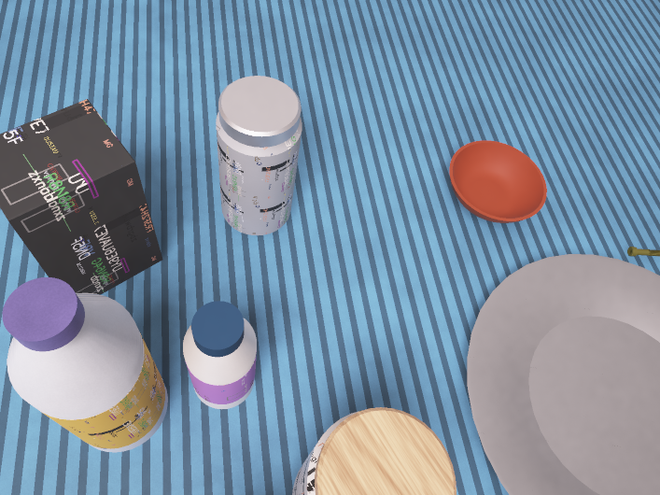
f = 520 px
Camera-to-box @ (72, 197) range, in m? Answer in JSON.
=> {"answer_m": 0.312}
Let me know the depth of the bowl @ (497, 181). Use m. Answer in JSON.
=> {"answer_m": 0.526}
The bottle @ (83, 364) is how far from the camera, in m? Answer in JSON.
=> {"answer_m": 0.245}
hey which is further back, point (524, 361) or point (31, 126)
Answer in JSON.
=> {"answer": "point (524, 361)"}
